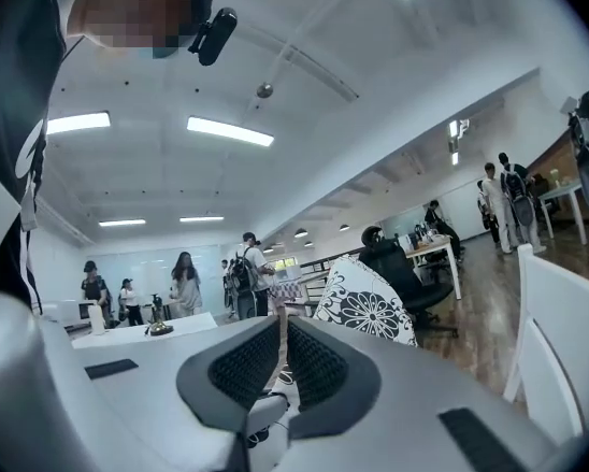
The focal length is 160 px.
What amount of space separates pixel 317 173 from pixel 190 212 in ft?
14.585

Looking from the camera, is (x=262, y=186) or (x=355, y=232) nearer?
(x=262, y=186)

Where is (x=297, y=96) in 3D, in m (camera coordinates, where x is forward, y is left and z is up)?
(2.203, -0.077, 2.315)

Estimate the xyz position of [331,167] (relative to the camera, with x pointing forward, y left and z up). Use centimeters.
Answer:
(287.0, -70.0, 127.8)

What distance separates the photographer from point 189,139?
2440mm

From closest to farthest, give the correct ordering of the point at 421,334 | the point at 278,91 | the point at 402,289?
the point at 421,334 → the point at 402,289 → the point at 278,91

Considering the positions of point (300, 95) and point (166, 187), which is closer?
point (300, 95)

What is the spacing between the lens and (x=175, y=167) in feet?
9.699

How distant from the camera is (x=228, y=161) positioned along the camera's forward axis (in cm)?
338.6

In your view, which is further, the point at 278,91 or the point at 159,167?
the point at 159,167

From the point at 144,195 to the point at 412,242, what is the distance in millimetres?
5948

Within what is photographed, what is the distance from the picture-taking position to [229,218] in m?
5.653

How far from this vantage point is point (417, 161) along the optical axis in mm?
4738

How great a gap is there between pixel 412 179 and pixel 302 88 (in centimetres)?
519.3

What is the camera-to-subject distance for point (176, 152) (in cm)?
258.8

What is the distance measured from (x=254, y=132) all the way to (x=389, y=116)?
2009 millimetres

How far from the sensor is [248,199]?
17.773 feet

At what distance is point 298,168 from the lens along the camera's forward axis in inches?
139.41

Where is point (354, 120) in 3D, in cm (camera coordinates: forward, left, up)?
(236.9, -104.4, 195.6)

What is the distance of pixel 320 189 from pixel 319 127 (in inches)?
51.02

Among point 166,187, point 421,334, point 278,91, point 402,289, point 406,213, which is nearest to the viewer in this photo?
point 421,334

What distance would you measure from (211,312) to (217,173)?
13.045 ft

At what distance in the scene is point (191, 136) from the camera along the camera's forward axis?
2393 millimetres
